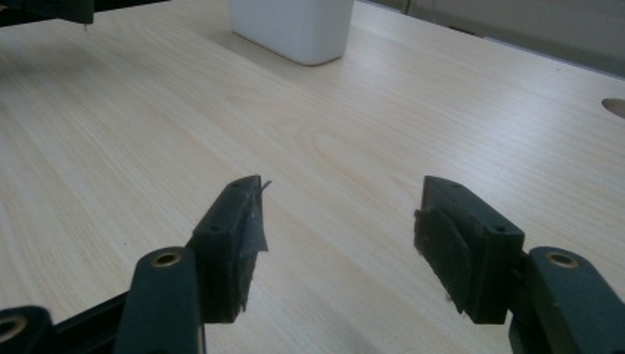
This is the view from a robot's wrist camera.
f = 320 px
Operator: Checking: how far is the spot at (370, 235) from my camera right now?
(a) 72 cm
(b) 9 cm
(c) 18 cm
(d) 36 cm
Robot: (c) 18 cm
Operator: Checking: how far is the holder at pixel (291, 25) from my camera right now?
(a) 15 cm
(b) 31 cm
(c) 7 cm
(d) 3 cm
Robot: (b) 31 cm
Operator: Checking: how far is the spot at (302, 15) from my camera right now?
(a) 48 cm
(b) 29 cm
Robot: (b) 29 cm
Operator: Checking: how far is the spot at (273, 39) from my camera right now?
(a) 19 cm
(b) 59 cm
(c) 11 cm
(d) 34 cm
Robot: (d) 34 cm
Operator: Checking: how far is the spot at (357, 81) from my camera right now?
(a) 31 cm
(b) 68 cm
Robot: (a) 31 cm
Operator: Checking: how far is the spot at (44, 168) from my camera right now?
(a) 10 cm
(b) 41 cm
(c) 86 cm
(d) 20 cm
Robot: (d) 20 cm
Operator: Need depth of the spot at (18, 37) from the camera.
(a) 33 cm
(b) 14 cm
(c) 21 cm
Robot: (a) 33 cm
